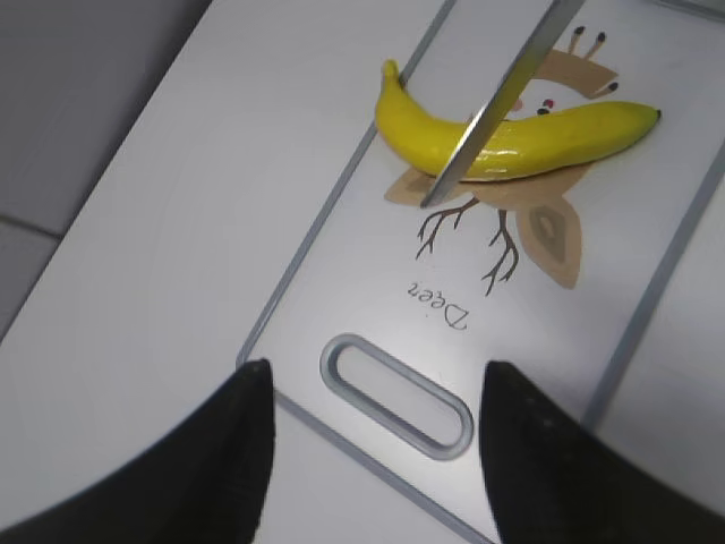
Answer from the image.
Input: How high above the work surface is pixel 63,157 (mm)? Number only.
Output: 34
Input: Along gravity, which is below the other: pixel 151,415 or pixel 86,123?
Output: pixel 151,415
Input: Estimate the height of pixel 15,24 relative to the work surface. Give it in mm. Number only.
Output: 117
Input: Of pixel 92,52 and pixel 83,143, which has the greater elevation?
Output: pixel 92,52
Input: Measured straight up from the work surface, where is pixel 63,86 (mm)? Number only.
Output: 65
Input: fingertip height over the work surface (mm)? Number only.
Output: 246
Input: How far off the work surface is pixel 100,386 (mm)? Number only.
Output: 0
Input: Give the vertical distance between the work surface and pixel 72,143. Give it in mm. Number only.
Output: 35
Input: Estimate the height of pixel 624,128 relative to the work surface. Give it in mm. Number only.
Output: 28
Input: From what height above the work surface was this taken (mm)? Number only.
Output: 365
